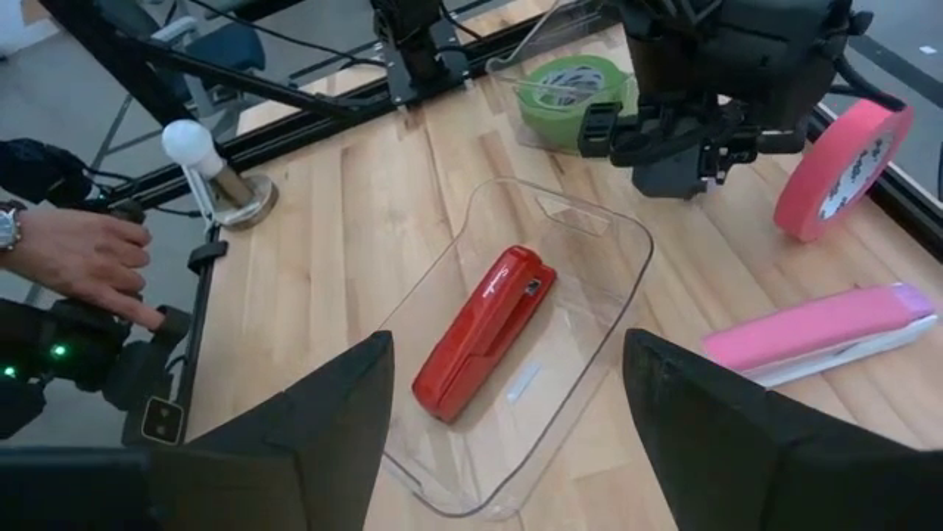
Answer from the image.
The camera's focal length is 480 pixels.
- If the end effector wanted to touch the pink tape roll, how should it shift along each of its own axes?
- right 10.6 in, up 0.1 in, forward 10.2 in
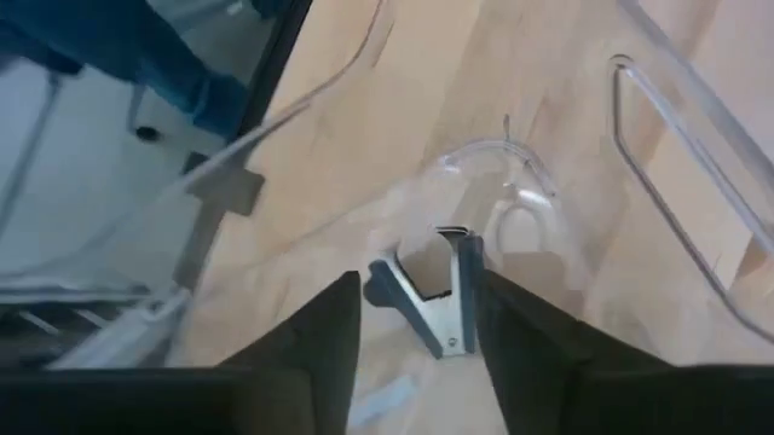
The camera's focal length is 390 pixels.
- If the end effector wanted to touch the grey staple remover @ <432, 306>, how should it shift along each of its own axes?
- right 0.4 in, down 1.5 in, forward 1.9 in
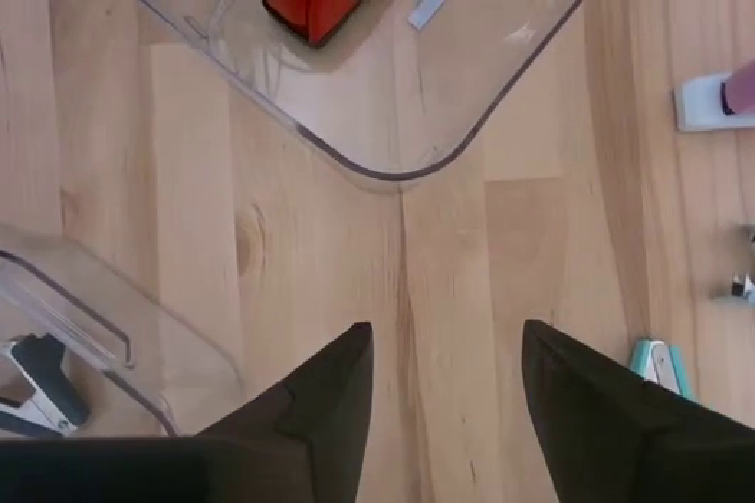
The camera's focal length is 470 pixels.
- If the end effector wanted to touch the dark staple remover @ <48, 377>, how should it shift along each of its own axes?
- left 7.5 in, down 3.1 in, forward 4.0 in
